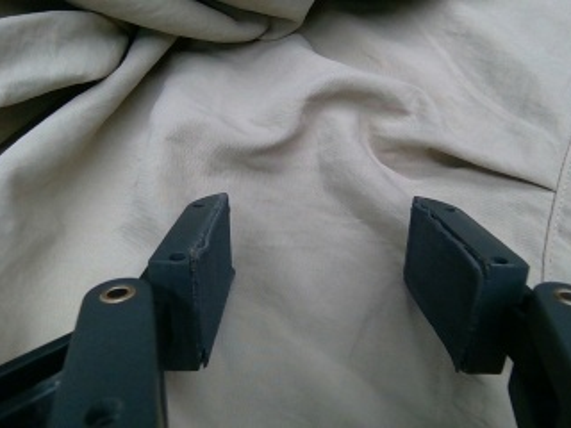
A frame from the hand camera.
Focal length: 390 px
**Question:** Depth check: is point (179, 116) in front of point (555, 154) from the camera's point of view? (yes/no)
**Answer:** No.

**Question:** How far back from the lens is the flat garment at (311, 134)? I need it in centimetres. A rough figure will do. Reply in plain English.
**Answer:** Seen from the camera, the flat garment at (311, 134) lies at a depth of 13 cm.

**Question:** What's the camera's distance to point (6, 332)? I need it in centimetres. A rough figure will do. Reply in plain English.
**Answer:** From the lens, point (6, 332) is about 10 cm away.

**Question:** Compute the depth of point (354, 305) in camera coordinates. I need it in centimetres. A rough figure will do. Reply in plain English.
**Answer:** Relative to the camera, point (354, 305) sits at a depth of 10 cm.

